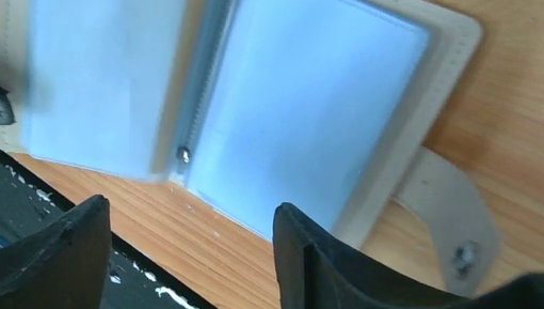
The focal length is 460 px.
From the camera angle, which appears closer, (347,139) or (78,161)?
(347,139)

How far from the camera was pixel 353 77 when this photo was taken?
0.15m

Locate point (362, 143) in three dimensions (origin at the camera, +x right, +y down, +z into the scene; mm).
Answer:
(29, -4, 156)

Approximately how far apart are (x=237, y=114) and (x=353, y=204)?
0.171ft

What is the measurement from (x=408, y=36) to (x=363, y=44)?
1.3 centimetres

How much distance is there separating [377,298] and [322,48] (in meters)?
0.10

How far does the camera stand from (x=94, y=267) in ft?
0.40

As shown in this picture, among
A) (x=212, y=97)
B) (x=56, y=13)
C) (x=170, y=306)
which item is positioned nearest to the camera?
(x=56, y=13)

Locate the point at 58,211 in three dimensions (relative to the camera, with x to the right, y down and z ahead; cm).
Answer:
(-12.3, 3.3, 24.9)

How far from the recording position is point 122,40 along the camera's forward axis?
0.16 m

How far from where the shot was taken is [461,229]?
6.25 inches

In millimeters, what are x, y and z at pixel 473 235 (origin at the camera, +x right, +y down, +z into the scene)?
(64, 26, 158)

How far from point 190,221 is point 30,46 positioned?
0.332 feet

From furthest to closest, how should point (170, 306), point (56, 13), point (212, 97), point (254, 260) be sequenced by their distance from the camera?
1. point (170, 306)
2. point (254, 260)
3. point (212, 97)
4. point (56, 13)

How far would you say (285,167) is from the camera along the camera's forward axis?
16.8 centimetres

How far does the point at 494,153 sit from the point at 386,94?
0.118 feet

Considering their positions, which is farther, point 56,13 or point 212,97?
point 212,97

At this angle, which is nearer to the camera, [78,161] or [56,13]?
[56,13]

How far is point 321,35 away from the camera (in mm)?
150

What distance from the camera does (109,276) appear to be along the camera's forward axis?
0.25 meters

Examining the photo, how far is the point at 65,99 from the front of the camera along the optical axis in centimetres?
16.3

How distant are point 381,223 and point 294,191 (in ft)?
0.11

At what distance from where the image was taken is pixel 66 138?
17.1 cm
